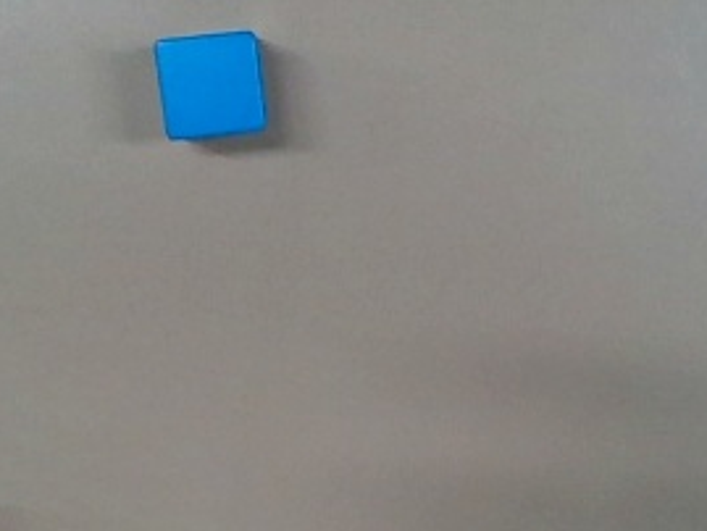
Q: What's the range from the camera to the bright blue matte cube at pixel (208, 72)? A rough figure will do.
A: 0.50 m
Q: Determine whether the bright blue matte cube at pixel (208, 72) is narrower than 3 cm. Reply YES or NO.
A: NO
